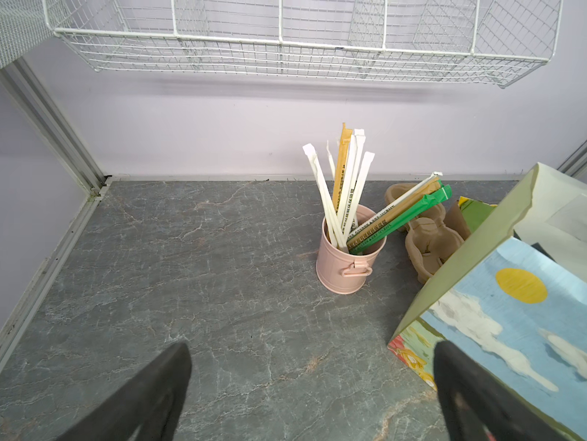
please estimate depth for the surface at <199, 119>
(1) 34.8 centimeters
(2) 51.3 centimeters
-> 2
How far from the camera would you say the surface at <131, 135> is?
(1) 120.5 centimeters
(2) 53.3 centimeters
(3) 181.2 centimeters
(4) 80.2 centimeters
-> 2
I'd like the distance from the camera to the surface at <561, 61>.
(1) 4.9 centimeters
(2) 10.2 centimeters
(3) 44.6 centimeters
(4) 21.3 centimeters
-> 3
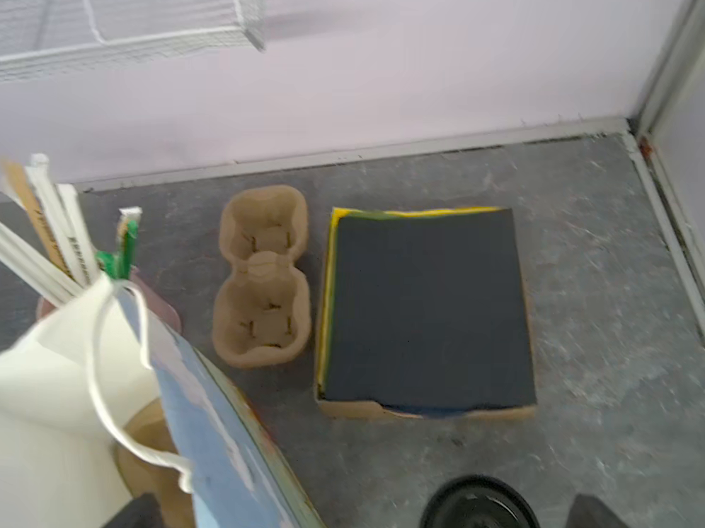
please estimate depth for the surface at <18, 3>
(1) 28.0 centimeters
(2) 15.7 centimeters
(3) 50.0 centimeters
-> 3
How far from the camera would you say the surface at <420, 308> is?
(1) 83.8 centimeters
(2) 49.5 centimeters
(3) 29.3 centimeters
-> 2
I'd like the distance from the camera to the surface at <638, 469>.
(1) 44.5 centimeters
(2) 25.9 centimeters
(3) 76.5 centimeters
-> 1
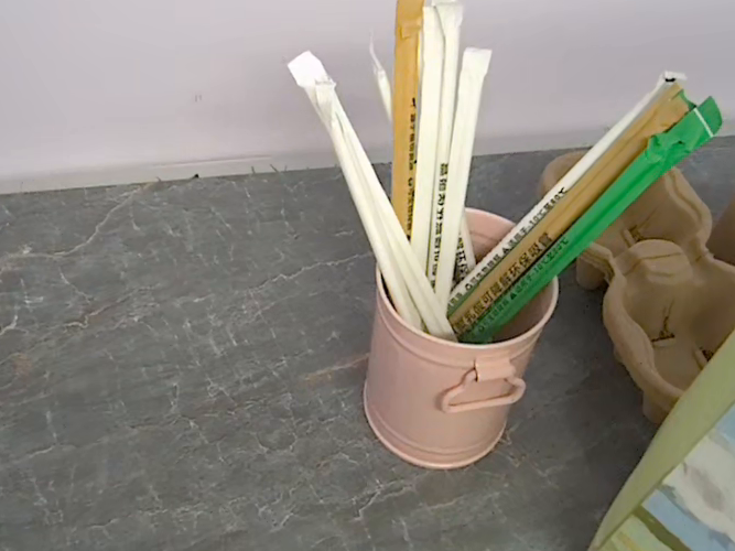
please estimate depth for the surface at <194, 450>
(1) 44.3 centimeters
(2) 94.2 centimeters
-> 1
How far from the camera would you say the surface at <136, 56> is?
(1) 120.5 centimeters
(2) 256.6 centimeters
(3) 26.6 centimeters
(4) 56.6 centimeters
-> 4
I'd like the distance from the camera to the surface at <94, 520>.
(1) 40.9 centimeters
(2) 64.2 centimeters
-> 1
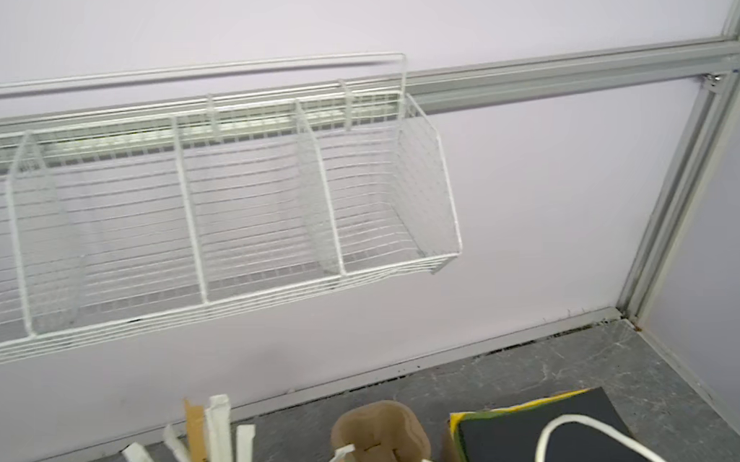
please estimate depth for the surface at <633, 50>
(1) 275.4 centimeters
(2) 57.1 centimeters
(3) 125.4 centimeters
-> 2
How far from the camera would you say the surface at <379, 14> is?
(1) 26.2 centimeters
(2) 47.3 centimeters
(3) 14.5 centimeters
-> 2
I'd like the distance from the camera to the surface at <647, 444>.
(1) 31.9 centimeters
(2) 61.2 centimeters
(3) 16.7 centimeters
-> 2
